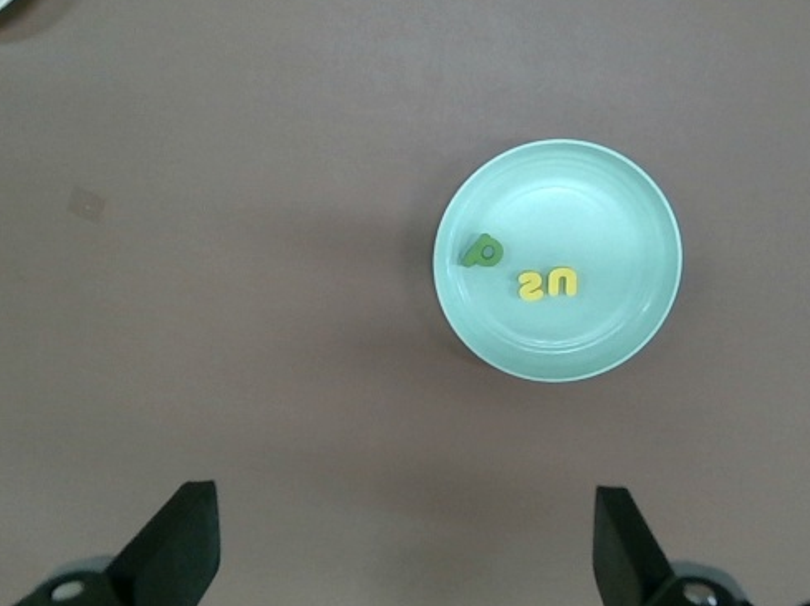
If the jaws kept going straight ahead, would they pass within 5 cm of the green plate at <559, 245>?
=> no
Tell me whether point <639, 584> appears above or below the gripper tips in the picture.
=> below
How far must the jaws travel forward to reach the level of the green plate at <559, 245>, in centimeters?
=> roughly 37.1 cm
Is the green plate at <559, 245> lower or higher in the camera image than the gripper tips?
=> higher
